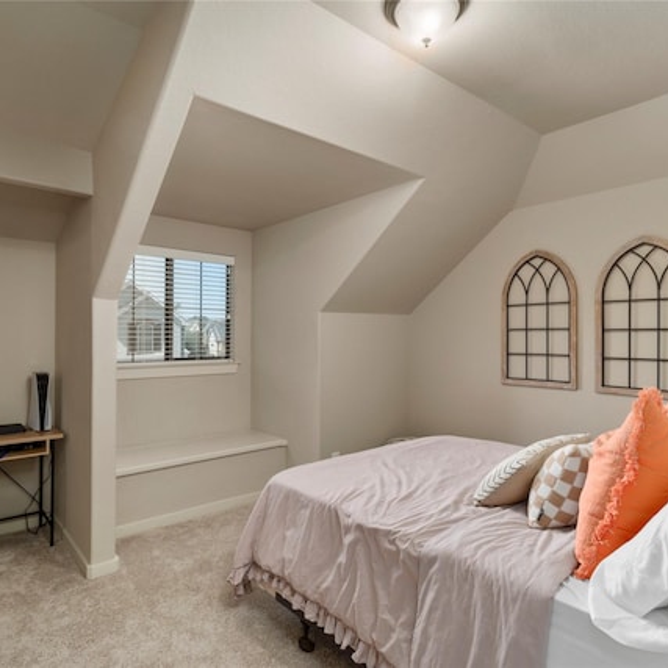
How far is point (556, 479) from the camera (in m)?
1.66
